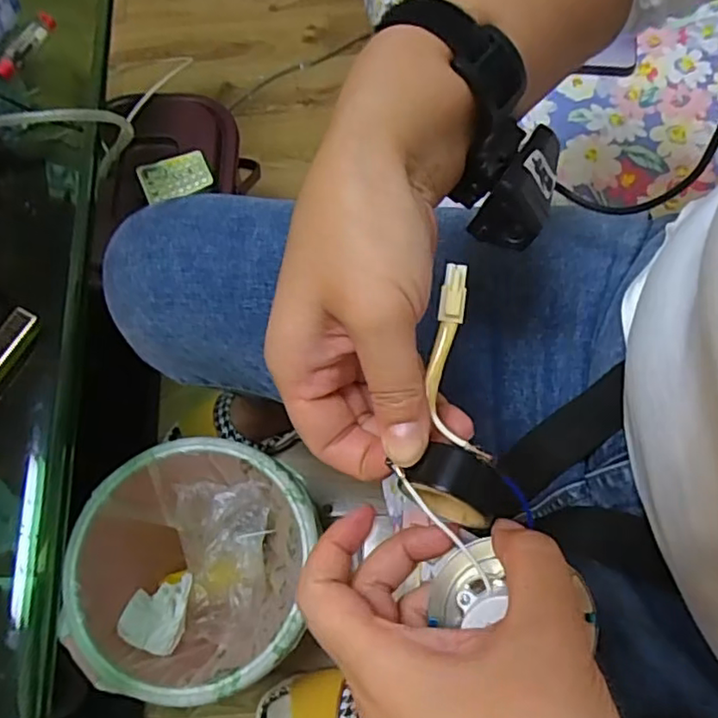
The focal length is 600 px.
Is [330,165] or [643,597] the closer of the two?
[330,165]

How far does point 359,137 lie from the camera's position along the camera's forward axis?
0.234 meters

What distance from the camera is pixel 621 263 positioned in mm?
422

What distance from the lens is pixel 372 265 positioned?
8.69 inches

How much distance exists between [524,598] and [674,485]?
127 mm

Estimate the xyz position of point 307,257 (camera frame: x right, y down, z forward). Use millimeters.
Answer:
(-19, -38, 228)

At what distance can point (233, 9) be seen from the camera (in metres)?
1.220

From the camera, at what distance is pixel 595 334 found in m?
0.396

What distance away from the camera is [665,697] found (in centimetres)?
31.1

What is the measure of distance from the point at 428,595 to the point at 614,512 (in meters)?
0.137

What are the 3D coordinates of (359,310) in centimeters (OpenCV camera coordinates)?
(0.0, -1.8, 22.1)

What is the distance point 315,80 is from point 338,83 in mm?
44

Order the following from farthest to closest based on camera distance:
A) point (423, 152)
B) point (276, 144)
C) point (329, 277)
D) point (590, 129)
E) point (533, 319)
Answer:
point (276, 144)
point (590, 129)
point (533, 319)
point (423, 152)
point (329, 277)

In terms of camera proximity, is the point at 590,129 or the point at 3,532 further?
the point at 3,532

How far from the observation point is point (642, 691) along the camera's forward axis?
0.315 metres

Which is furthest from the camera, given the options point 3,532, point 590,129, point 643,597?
point 3,532

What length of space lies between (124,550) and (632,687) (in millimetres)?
542

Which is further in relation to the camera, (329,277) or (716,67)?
(716,67)

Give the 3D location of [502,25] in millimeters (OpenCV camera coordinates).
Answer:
(65, -150, 276)

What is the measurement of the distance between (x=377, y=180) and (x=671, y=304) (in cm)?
16.4

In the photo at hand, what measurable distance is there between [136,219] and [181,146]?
14.27 inches

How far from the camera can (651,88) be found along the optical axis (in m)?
0.588

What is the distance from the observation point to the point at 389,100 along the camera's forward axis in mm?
240
